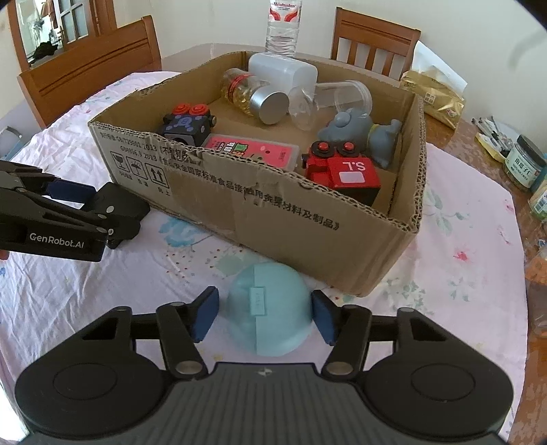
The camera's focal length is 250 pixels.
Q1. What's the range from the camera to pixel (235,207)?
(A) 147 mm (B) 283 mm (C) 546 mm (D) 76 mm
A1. (A)

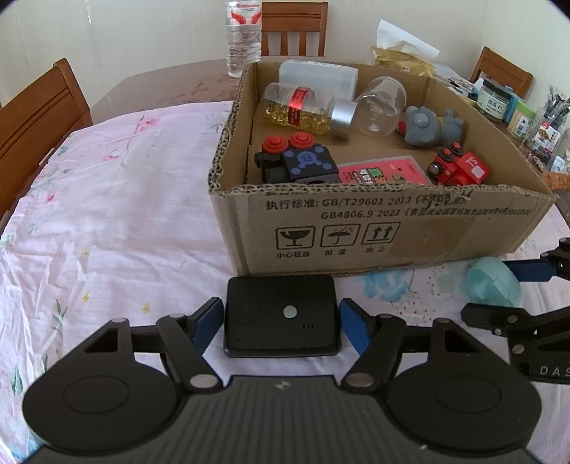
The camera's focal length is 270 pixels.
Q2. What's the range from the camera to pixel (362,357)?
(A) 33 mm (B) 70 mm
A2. (B)

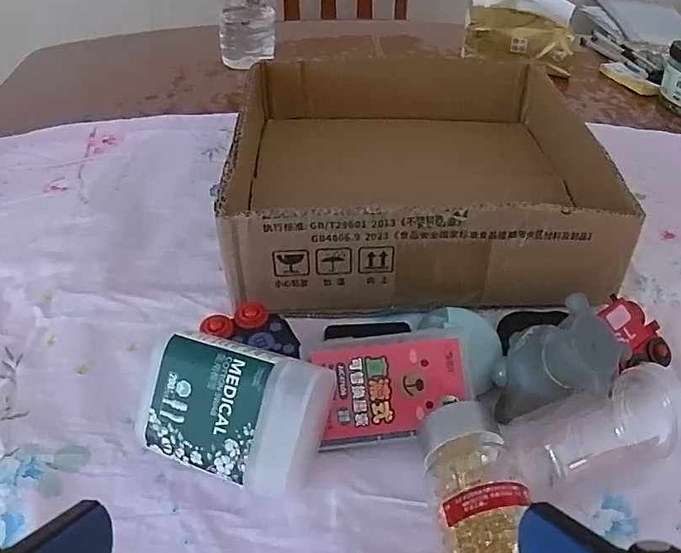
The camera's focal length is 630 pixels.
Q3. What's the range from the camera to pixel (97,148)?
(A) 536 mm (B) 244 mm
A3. (A)

